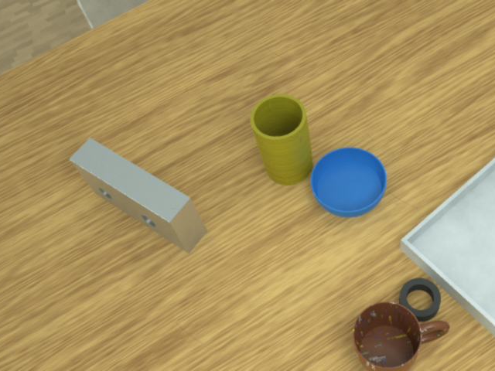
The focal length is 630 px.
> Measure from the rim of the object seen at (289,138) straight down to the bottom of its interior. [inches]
4
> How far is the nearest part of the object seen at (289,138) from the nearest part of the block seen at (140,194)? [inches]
4
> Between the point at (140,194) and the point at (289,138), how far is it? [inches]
8
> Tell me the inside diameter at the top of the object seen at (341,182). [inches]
4
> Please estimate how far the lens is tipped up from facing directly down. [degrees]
33
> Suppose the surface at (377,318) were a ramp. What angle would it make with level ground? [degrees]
85
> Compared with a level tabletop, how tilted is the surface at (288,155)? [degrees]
89
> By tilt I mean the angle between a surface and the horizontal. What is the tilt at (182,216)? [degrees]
90
